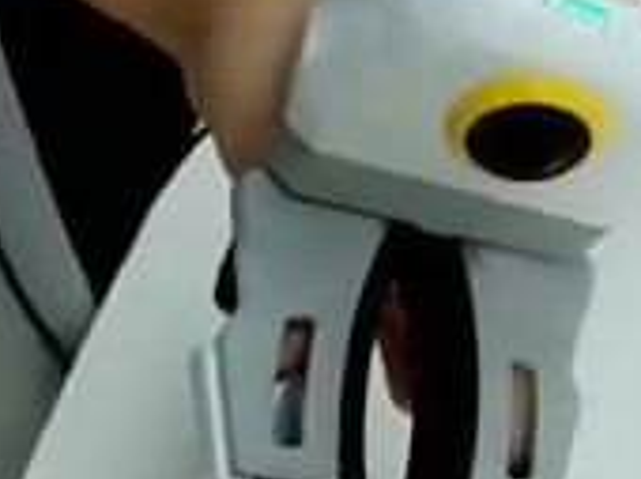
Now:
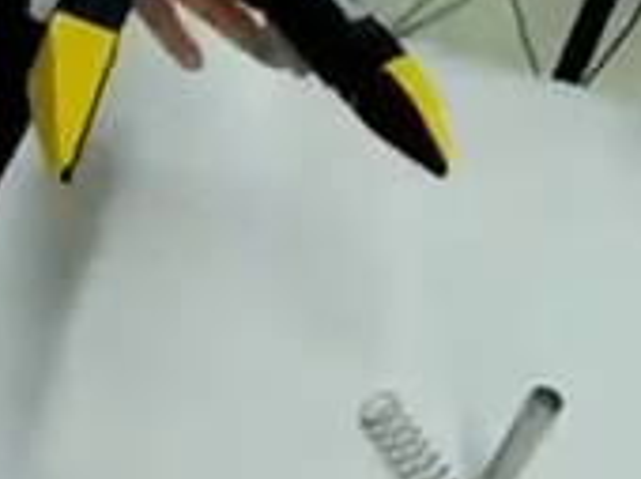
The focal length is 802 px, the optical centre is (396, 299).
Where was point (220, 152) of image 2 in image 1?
hidden
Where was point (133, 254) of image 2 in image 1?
hidden
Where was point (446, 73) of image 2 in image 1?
hidden
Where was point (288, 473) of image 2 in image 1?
out of view
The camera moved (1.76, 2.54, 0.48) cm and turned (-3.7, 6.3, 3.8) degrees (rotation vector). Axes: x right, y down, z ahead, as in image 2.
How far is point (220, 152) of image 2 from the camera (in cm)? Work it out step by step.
Same point in image 1: hidden, so can't triangulate
Estimated depth: about 41.4 cm
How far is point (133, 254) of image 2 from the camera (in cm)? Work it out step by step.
Same point in image 1: hidden, so can't triangulate
Estimated depth: about 33.4 cm
